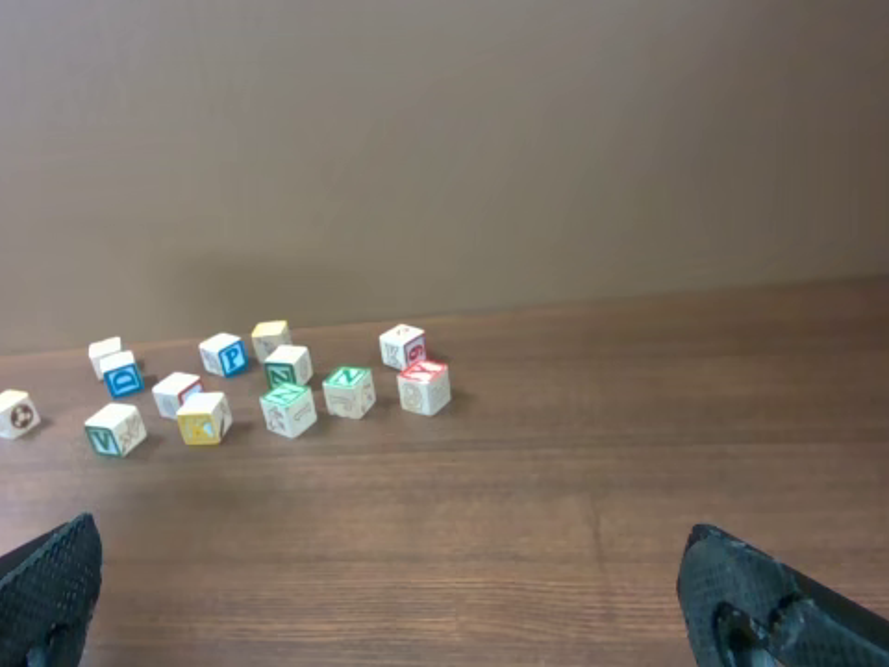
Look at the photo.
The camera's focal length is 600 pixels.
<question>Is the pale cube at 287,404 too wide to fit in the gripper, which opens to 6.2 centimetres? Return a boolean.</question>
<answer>False</answer>
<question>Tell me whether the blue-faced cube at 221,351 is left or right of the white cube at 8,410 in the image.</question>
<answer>right</answer>
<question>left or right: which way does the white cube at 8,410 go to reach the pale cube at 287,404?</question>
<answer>right</answer>
